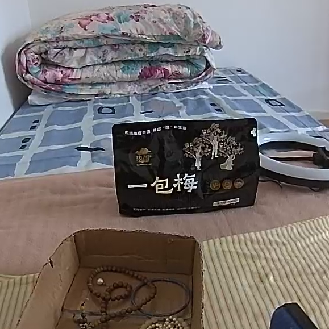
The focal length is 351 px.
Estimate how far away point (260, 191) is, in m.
0.609
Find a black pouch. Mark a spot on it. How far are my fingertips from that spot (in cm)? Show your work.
Where the fingertips would meet: at (121, 295), depth ≈ 13.1 cm
Black pouch: at (186, 167), depth ≈ 54.5 cm
Forward = object depth − fingertip depth = 54.5 − 13.1 = 41.4 cm
Right of the fingertips ≈ 10.2 cm
Down from the fingertips ≈ -9.3 cm
Distance = √(forward² + right² + down²) = √(41.4² + 10.2² + (-9.3)²) = 43.6 cm
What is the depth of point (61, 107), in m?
1.180
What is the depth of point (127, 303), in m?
0.408
